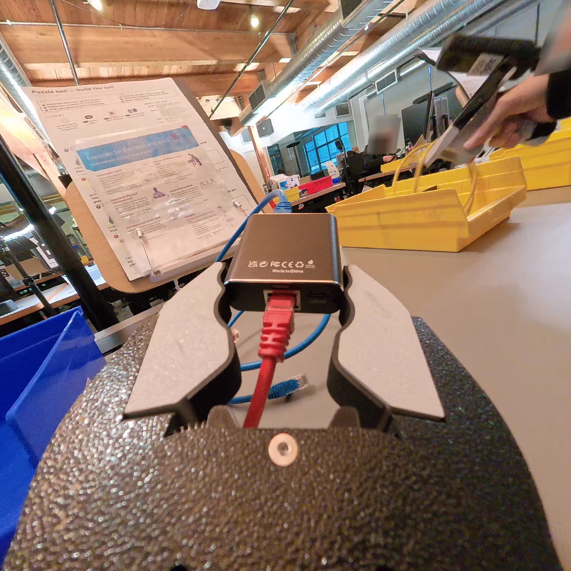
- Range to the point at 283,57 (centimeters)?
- 446.6 cm
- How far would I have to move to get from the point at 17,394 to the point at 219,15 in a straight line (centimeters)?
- 523.8 cm
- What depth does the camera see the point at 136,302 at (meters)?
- 1.753 m
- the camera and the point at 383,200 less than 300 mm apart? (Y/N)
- N
